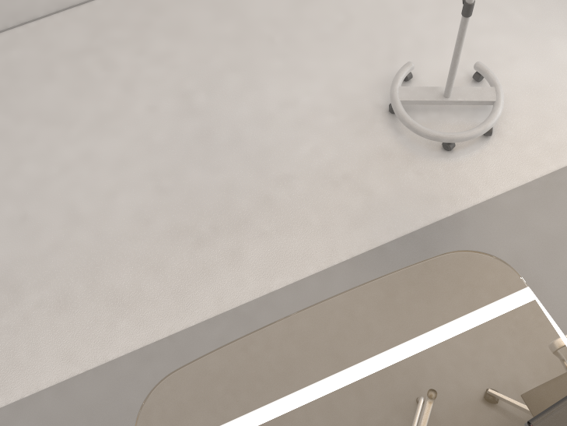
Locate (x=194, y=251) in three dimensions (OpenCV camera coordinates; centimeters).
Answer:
(-41, 18, 316)

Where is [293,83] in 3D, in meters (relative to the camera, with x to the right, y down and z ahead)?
(0.05, -0.68, 3.58)

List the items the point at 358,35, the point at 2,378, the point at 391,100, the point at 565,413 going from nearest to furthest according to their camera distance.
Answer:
the point at 565,413
the point at 2,378
the point at 391,100
the point at 358,35

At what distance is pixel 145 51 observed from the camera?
3746mm

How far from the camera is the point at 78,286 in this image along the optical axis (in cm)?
311

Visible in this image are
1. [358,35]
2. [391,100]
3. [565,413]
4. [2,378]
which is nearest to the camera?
[565,413]

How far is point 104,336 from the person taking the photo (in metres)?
3.00

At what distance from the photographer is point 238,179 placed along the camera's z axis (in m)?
3.33

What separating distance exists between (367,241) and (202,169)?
2.88 ft

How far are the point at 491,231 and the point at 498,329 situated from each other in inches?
40.1

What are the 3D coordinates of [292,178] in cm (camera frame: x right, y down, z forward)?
(4, -17, 331)

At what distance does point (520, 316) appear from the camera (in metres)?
2.19

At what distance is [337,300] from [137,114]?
1783 mm

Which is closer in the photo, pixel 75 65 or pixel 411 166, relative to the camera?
pixel 411 166

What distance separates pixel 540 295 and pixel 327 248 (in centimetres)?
93

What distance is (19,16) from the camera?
3848 mm

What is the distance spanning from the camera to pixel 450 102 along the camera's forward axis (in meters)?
3.35

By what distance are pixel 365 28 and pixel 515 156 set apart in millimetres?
1081

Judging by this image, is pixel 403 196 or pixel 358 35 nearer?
pixel 403 196

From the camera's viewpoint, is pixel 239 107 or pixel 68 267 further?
pixel 239 107

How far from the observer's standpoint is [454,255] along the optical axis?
2.30m

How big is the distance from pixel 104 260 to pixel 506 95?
6.98ft

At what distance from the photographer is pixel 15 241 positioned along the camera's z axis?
3.24m
